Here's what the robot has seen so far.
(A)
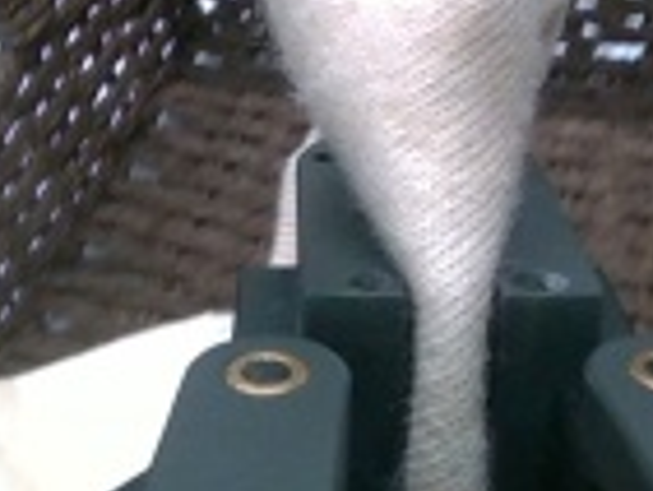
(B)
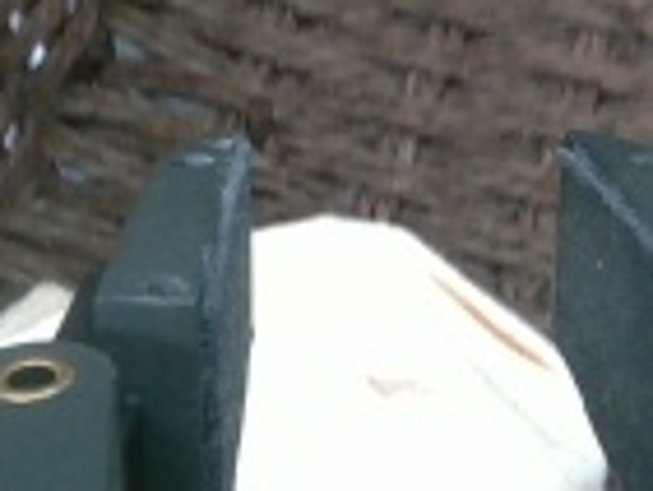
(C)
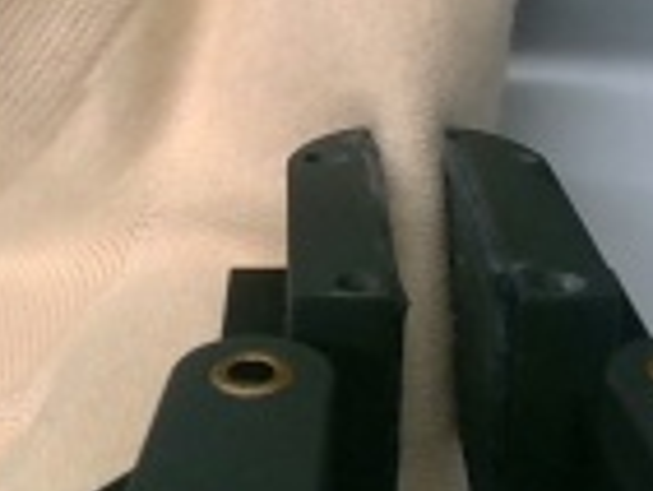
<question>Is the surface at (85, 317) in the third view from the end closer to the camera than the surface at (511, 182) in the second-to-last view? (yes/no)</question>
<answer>No</answer>
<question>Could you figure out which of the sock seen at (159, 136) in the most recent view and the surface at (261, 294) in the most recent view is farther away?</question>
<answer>The sock seen at (159, 136) in the most recent view</answer>
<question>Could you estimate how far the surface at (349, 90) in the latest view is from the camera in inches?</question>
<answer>3.8 in</answer>
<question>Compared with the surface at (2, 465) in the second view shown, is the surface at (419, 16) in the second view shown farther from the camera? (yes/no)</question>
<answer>Yes</answer>
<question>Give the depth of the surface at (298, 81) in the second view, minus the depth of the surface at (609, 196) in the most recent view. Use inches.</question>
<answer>1.8 in</answer>
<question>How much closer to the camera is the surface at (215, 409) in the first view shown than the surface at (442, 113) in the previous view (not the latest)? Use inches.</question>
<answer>3.8 in</answer>
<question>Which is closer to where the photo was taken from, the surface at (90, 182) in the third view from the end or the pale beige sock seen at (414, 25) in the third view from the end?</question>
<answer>The pale beige sock seen at (414, 25) in the third view from the end</answer>
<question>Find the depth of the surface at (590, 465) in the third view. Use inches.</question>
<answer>2.9 in</answer>
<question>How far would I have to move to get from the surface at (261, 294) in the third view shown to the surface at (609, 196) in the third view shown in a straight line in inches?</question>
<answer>2.4 in</answer>
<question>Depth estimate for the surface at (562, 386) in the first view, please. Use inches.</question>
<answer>3.3 in</answer>
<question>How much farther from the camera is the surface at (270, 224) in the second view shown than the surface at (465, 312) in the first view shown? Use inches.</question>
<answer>3.1 in</answer>
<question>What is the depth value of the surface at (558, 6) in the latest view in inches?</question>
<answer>5.8 in</answer>
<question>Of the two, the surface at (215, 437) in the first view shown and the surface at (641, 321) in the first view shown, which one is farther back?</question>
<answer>The surface at (641, 321) in the first view shown</answer>
